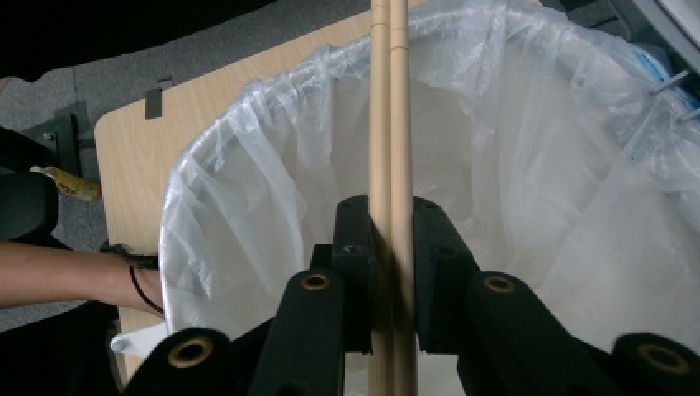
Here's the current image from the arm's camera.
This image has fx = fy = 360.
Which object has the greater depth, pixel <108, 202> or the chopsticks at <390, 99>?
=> Pixel <108, 202>.
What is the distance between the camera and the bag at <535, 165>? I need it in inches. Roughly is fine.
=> ~8 inches.
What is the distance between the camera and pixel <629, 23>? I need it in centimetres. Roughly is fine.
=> ~15 centimetres.
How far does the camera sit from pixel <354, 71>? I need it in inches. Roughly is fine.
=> ~7 inches.
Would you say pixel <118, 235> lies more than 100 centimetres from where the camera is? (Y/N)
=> N.
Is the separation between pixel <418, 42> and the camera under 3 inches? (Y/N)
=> N.
